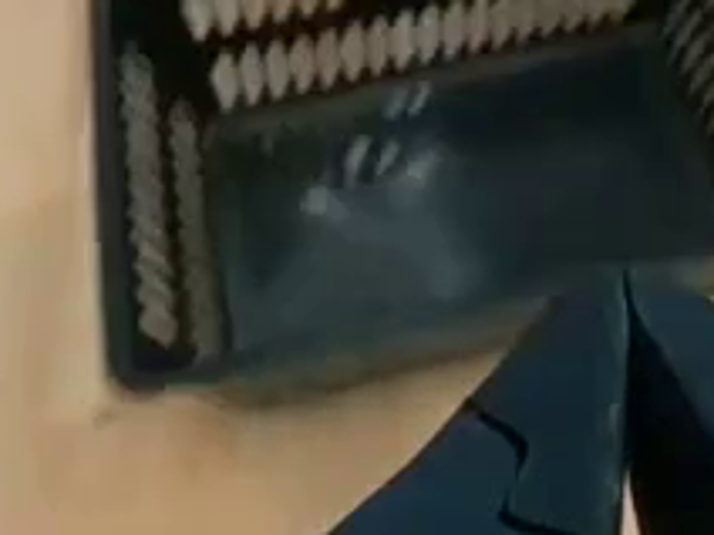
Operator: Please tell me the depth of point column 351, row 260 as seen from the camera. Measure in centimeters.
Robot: Close to 28.3 centimeters.
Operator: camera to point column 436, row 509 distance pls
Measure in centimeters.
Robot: That's 6.4 centimeters.
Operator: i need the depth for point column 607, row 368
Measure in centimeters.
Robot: It's 8.2 centimeters away.
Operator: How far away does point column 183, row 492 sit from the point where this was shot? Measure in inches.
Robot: Close to 10.3 inches.
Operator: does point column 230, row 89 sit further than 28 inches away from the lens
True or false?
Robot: False
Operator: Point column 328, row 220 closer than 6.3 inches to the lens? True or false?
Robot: False
